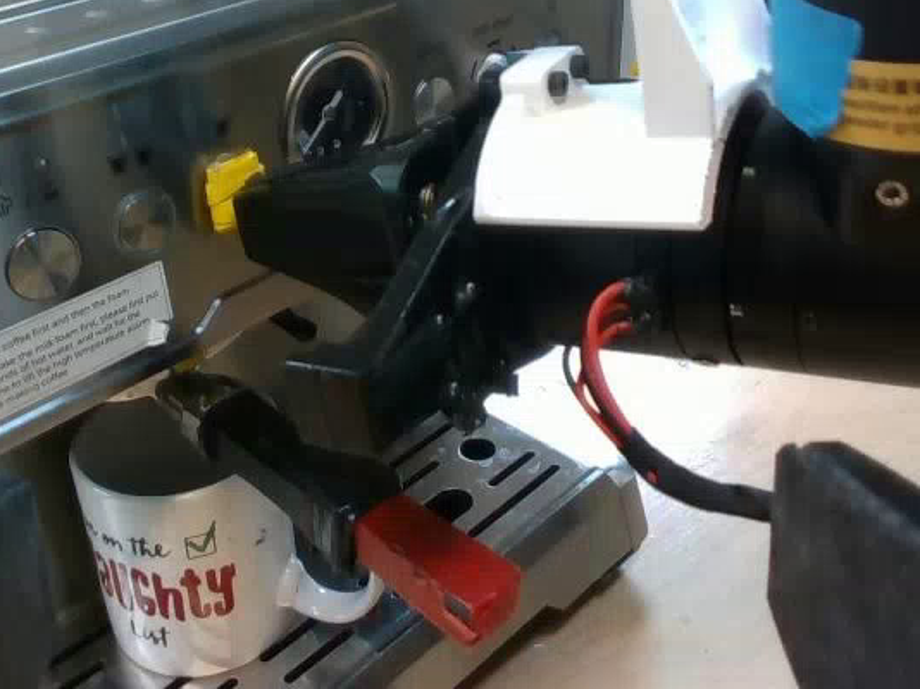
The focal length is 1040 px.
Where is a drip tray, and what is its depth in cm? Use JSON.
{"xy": [548, 486], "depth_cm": 50.8}
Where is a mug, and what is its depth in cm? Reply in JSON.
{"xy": [171, 572], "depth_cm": 39.6}
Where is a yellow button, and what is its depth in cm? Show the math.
Position in the image: (228, 186)
Endpoints: (211, 222), (242, 152)
Size in the image = √((242 − 211)² + (222 − 152)²) = 77 px
Physical size ≈ 2.2 cm
Distance = focal length × physical size ÷ size in the image = 1040 × 2.2 ÷ 77 = 29.7 cm
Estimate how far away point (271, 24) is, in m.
0.298
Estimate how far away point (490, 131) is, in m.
0.229
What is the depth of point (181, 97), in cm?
28.4
